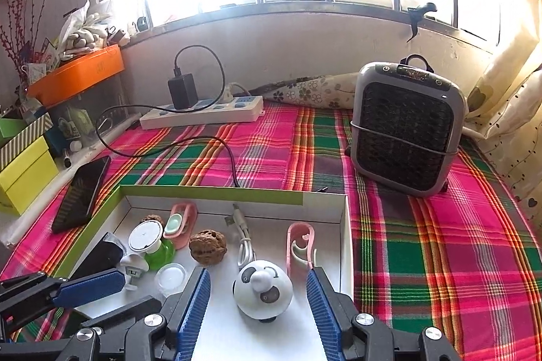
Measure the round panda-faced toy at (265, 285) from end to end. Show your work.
Real size ≈ 4.0 cm
Edge pixels: (246, 314), (278, 266)
Size in the image = sqrt((278 - 246)^2 + (314 - 266)^2) = 58 px
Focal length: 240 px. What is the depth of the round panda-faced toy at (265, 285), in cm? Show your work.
Distance from the camera = focal length * real size / size in the image = 240 * 4.0 / 58 = 16.6 cm
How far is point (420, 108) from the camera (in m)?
0.167
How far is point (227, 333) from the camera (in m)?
0.154
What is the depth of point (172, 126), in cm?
43.8
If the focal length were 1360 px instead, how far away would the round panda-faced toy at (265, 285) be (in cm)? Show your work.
Distance from the camera = focal length * real size / size in the image = 1360 * 4.0 / 58 = 93.8 cm
